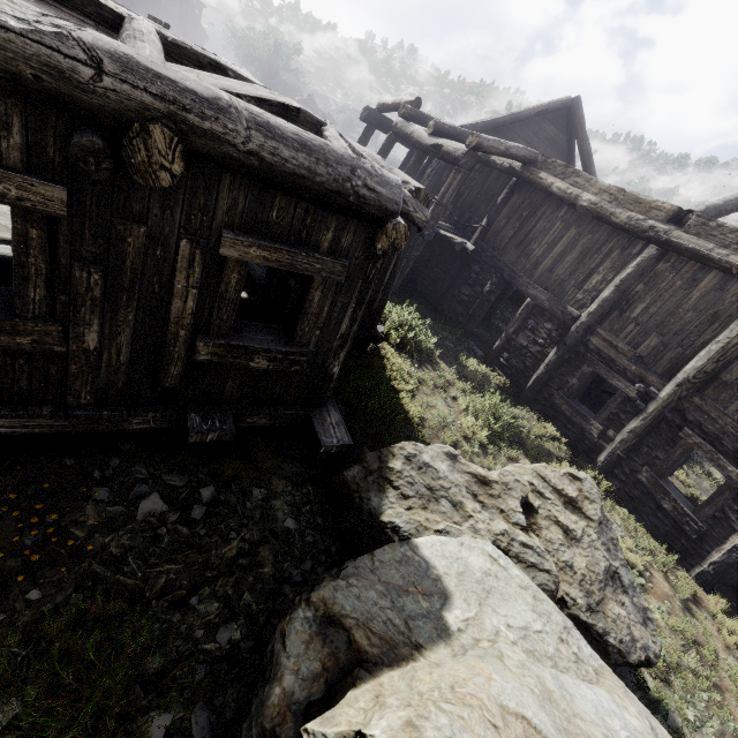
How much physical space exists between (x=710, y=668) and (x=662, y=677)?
132 cm

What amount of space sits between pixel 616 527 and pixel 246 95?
9.13 m

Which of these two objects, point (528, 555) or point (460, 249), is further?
point (460, 249)

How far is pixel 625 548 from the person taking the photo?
681 cm

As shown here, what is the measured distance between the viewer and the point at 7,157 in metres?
2.41

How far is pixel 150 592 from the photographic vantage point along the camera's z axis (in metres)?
3.18

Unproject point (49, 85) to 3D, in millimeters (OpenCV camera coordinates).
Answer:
(-1948, -1723, 2246)

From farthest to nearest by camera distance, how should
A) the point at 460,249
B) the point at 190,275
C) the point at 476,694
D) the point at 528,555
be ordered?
the point at 460,249
the point at 528,555
the point at 190,275
the point at 476,694

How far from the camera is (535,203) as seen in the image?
10.8 meters

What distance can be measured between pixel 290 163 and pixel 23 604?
4.03 metres

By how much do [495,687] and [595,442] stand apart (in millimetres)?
7901

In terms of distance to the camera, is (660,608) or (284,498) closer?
(284,498)

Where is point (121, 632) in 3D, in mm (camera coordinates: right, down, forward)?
(-1943, 2070, 2898)

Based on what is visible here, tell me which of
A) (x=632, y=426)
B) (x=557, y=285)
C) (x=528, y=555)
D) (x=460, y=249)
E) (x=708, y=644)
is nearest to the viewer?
(x=528, y=555)

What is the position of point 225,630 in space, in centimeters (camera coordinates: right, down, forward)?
(-124, 226, 320)

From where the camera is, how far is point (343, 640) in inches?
104

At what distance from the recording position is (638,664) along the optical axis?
434cm

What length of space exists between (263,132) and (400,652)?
4047 mm

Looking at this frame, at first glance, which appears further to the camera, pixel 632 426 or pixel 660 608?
pixel 632 426

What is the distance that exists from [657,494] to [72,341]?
33.1ft

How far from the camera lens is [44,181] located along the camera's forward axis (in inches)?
98.3

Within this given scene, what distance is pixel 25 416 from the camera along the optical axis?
336 cm

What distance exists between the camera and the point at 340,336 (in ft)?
15.2
